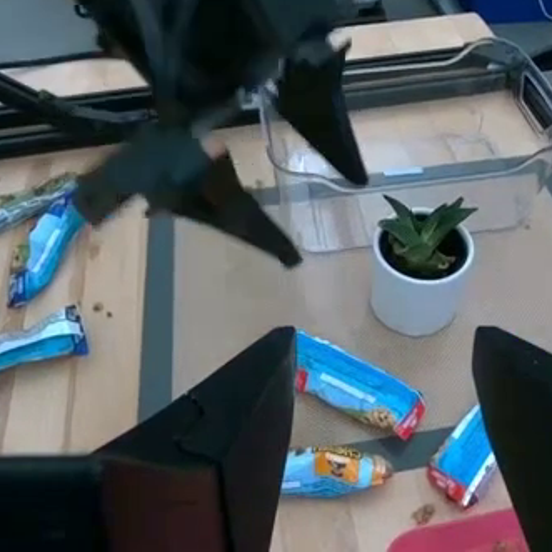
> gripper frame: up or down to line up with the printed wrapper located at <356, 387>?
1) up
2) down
2)
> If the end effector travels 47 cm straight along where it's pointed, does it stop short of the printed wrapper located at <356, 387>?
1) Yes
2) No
2)
